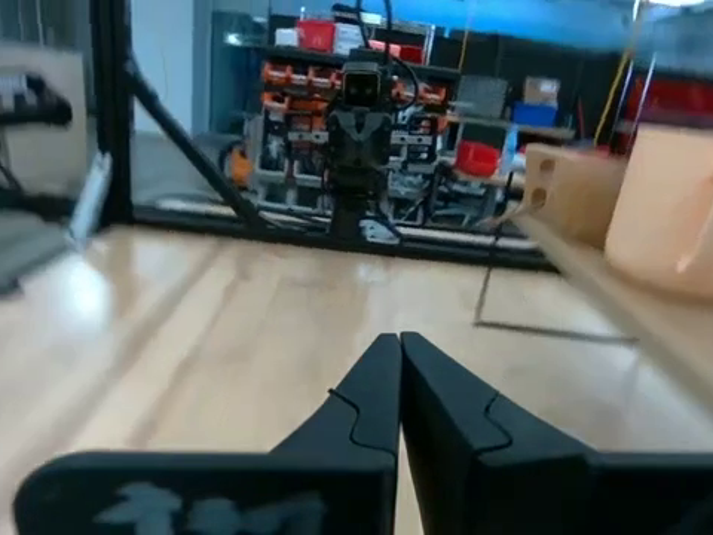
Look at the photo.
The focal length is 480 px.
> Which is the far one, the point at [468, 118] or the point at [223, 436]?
the point at [468, 118]
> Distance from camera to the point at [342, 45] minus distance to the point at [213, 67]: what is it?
-2.60 metres
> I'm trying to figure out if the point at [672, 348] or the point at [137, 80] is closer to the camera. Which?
the point at [672, 348]
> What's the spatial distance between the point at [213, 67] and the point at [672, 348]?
5.34 metres
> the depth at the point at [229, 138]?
5.11 metres
